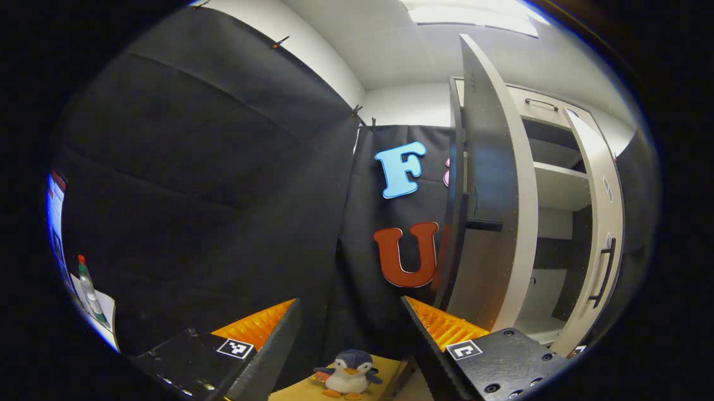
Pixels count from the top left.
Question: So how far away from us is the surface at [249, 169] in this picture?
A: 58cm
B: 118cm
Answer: A

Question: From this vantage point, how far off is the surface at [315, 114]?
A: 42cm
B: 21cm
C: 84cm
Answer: C

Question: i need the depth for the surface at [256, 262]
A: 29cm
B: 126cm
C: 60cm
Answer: C

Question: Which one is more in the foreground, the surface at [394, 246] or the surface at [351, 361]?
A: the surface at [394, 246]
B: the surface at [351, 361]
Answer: B

